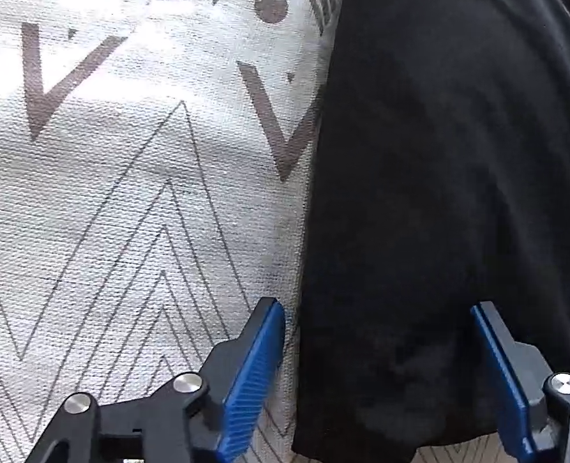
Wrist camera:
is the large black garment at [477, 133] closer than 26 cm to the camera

Yes

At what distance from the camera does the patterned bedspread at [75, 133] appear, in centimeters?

About 9.6 cm from the camera.

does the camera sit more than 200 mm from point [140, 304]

No

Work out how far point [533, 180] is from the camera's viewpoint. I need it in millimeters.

The camera is 122 mm from point [533, 180].

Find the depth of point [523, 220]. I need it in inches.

Approximately 4.7 in.

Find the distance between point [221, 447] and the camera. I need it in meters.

0.070 m from the camera.

